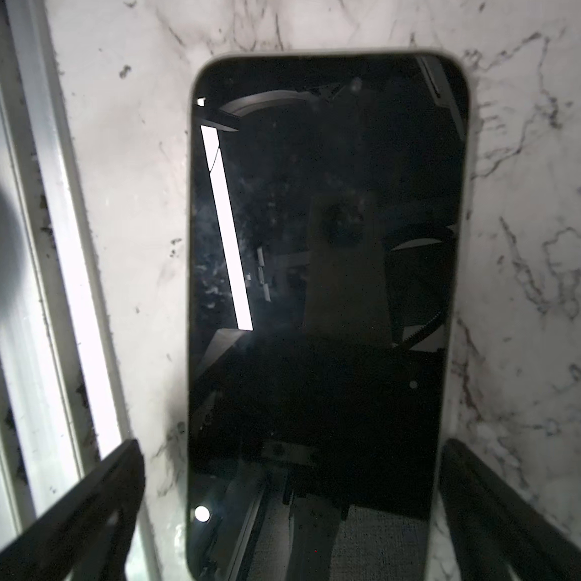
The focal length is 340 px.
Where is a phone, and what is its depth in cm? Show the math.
Location: (330, 141)
Endpoints: (189, 315), (449, 318)
Size in the image = √((449 − 189)² + (318 − 315)²) = 260 px
Actual size ≈ 7.5 cm
Depth = focal length × actual size / size in the image = 340 × 7.5 / 260 = 9.8 cm
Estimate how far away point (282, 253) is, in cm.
9.7
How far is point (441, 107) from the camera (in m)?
0.088
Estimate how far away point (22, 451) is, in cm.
11.5
